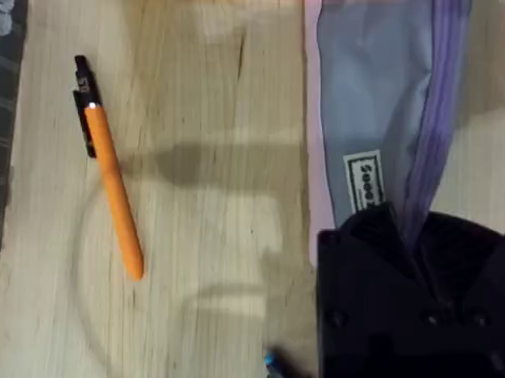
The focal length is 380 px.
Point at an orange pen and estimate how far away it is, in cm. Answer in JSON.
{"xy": [87, 96], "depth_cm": 24.0}
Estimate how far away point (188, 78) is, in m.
0.255
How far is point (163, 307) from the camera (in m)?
0.250
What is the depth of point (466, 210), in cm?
27.2
